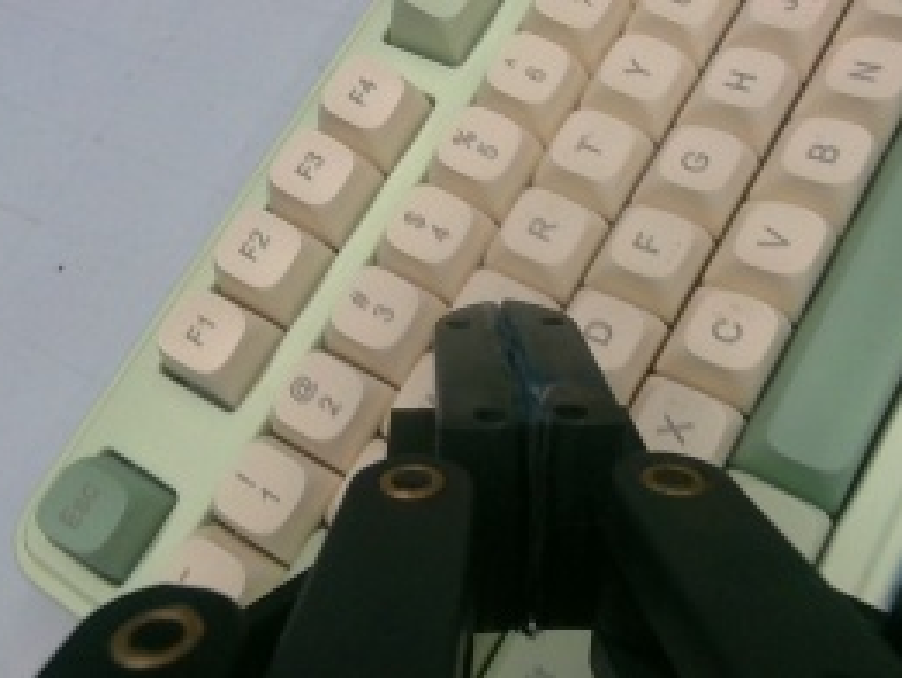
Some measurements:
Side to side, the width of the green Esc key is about 2 centimeters.
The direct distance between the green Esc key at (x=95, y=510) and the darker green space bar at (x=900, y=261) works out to 14 centimeters.
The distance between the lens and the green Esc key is 13 centimeters.
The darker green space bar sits 12 centimeters from the camera.
